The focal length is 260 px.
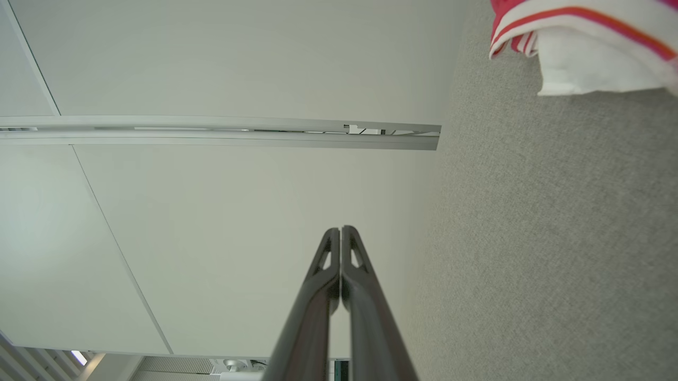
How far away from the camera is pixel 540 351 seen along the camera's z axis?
0.532 ft

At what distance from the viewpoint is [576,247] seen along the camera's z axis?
143 millimetres

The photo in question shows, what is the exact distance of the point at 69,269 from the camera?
0.851 metres

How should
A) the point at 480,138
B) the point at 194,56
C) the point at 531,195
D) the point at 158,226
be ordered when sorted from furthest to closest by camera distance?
the point at 158,226, the point at 194,56, the point at 480,138, the point at 531,195

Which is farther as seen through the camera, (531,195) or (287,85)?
(287,85)

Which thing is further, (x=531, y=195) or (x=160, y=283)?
(x=160, y=283)

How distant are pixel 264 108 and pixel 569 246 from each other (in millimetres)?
643

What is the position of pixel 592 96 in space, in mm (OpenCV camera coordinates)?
(138, -62, 136)

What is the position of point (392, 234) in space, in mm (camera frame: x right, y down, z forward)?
(162, 73, 789)

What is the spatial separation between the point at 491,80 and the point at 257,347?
43.63 inches

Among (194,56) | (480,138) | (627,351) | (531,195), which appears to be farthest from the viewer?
(194,56)

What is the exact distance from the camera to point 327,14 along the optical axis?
0.563m

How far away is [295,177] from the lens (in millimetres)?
719

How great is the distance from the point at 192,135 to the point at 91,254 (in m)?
0.582

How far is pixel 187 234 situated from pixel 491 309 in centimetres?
82.9

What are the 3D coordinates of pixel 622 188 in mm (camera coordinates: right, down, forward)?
(137, -10, 121)

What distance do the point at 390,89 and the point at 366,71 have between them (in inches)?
2.73

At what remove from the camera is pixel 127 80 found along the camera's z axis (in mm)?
615

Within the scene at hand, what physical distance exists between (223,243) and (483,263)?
759 millimetres

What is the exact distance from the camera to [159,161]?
0.694 meters

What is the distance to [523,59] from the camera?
191mm

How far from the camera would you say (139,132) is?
0.637 metres

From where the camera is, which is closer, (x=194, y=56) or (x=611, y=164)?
(x=611, y=164)
